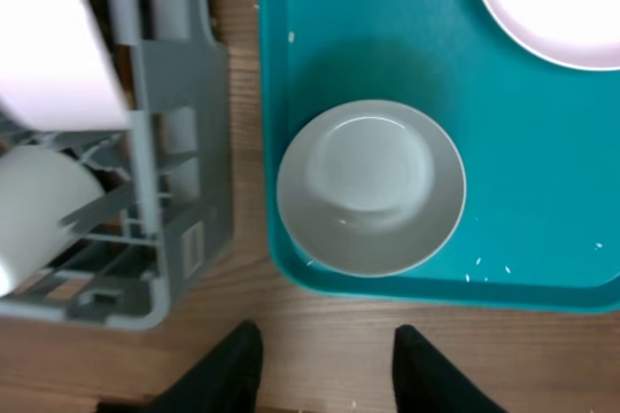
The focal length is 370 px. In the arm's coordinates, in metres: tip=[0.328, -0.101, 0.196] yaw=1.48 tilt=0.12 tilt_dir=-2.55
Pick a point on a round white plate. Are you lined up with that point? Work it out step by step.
Round white plate: at (371, 191)
Where the gripper would land: (347, 160)
Gap right in the image ≈ 0.018 m
Gap up in the image ≈ -0.022 m
Image right, in the arm's axes = (cos(yaw), sin(yaw)) = (cos(1.48), sin(1.48)) = (0.091, 0.996)
Image up, in the arm's axes = (-sin(yaw), cos(yaw)) = (-0.996, 0.091)
Move = gap right · image right + gap up · image up = 0.018 · (0.091, 0.996) + (-0.022) · (-0.996, 0.091) = (0.024, 0.016) m
Target = tip + move = (0.328, -0.101) + (0.024, 0.016) = (0.352, -0.085) m
Distance to move = √(0.024² + 0.016²) = 0.029 m
Lined up (within 0.02 m)? 0.029 ≥ 0.02, so no
